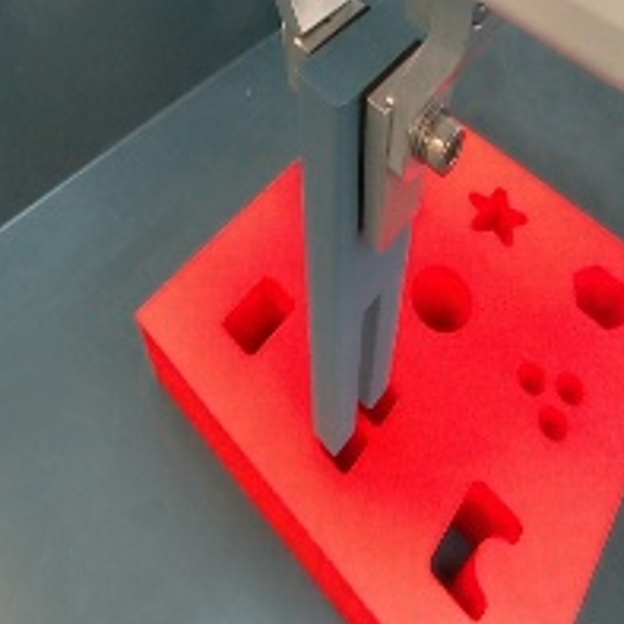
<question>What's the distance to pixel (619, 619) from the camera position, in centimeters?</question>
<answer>~24.8 cm.</answer>
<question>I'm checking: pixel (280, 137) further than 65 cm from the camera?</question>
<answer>No.</answer>
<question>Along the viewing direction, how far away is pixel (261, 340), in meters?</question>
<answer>~0.305 m.</answer>
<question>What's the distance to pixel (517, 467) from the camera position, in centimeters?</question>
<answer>~23.1 cm.</answer>
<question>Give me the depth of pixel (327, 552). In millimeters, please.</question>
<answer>~213 mm.</answer>
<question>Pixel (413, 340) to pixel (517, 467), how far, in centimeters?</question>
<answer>~6.9 cm.</answer>
